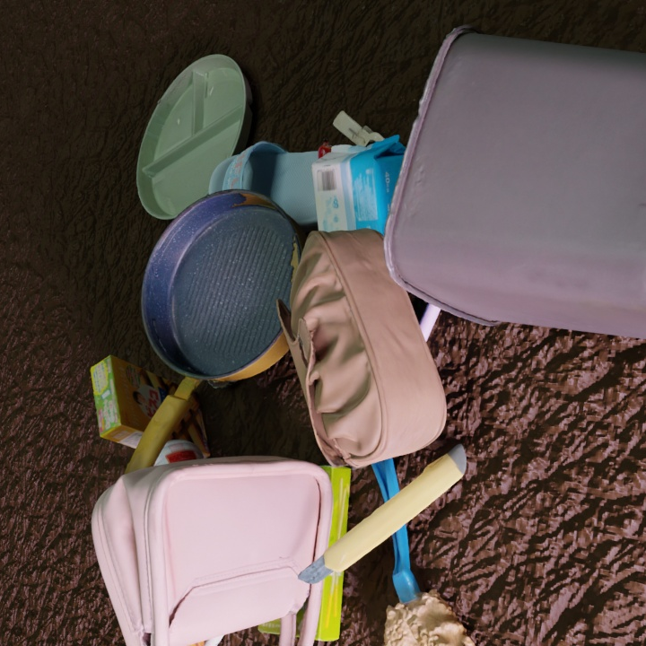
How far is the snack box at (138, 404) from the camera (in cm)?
89.4
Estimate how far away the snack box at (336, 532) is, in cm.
78.1
